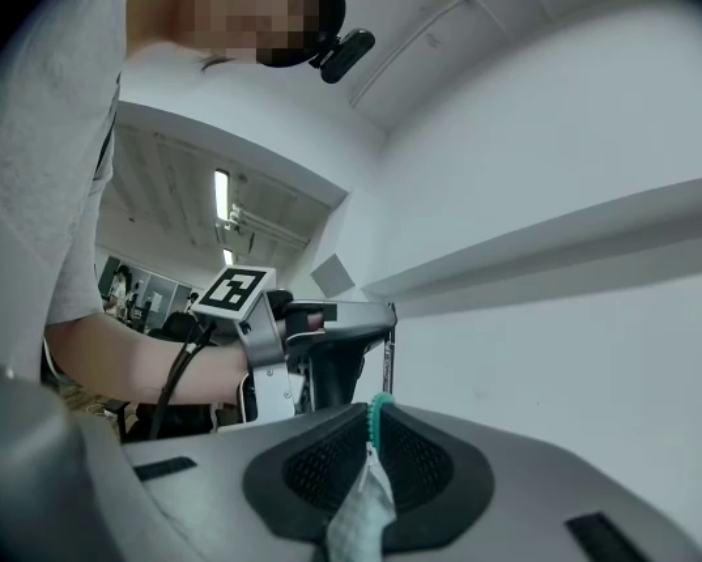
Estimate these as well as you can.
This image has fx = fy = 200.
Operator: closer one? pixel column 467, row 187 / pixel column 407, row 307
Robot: pixel column 467, row 187
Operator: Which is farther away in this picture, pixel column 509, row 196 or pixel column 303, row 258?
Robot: pixel column 303, row 258
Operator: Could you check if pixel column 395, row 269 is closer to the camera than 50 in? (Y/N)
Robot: Y
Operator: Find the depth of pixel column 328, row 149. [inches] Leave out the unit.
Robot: 52.9
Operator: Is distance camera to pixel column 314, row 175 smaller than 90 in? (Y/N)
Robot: Y
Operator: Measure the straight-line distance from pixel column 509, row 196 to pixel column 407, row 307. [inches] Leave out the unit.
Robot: 24.4
